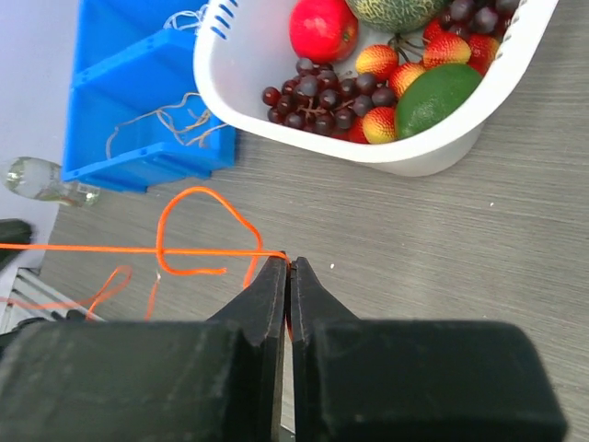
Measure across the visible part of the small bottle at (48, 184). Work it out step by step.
Physical size ≈ 6.1 cm
Opposite edges: (46, 200), (53, 163)
Size in pixels = √((53 − 46)² + (200 − 163)²) = 38 px
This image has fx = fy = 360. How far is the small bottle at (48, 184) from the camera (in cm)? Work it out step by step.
Depth = focal length × physical size ÷ size in pixels = 360 × 6.1 ÷ 38 = 57.8 cm
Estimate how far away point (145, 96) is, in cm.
54.7
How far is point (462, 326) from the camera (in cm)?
3.5
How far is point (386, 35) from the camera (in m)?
0.400
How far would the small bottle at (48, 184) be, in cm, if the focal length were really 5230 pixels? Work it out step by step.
Depth = focal length × physical size ÷ size in pixels = 5230 × 6.1 ÷ 38 = 839.6 cm
